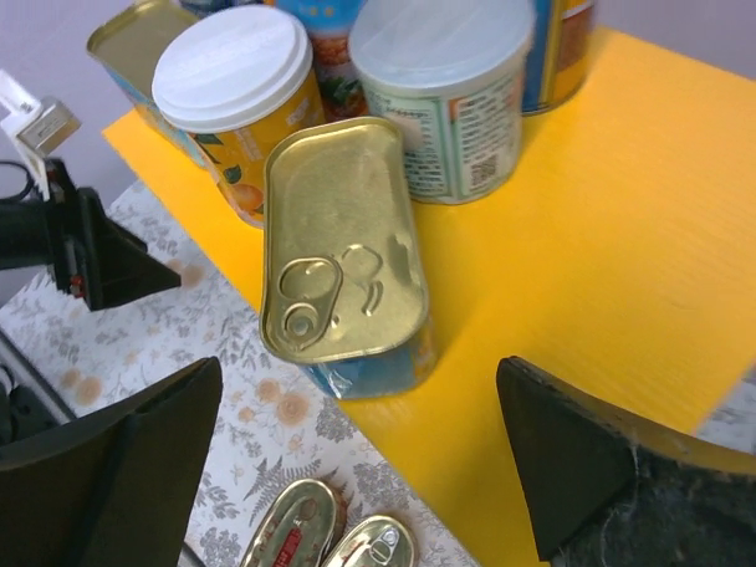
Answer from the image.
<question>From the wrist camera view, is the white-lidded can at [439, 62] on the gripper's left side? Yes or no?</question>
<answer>no</answer>
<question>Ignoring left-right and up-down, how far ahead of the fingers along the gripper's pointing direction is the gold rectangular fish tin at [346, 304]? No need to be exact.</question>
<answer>2 centimeters</answer>
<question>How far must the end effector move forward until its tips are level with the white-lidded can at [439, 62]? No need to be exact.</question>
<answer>9 centimeters</answer>
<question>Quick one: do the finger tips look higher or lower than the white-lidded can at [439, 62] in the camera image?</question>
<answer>lower</answer>
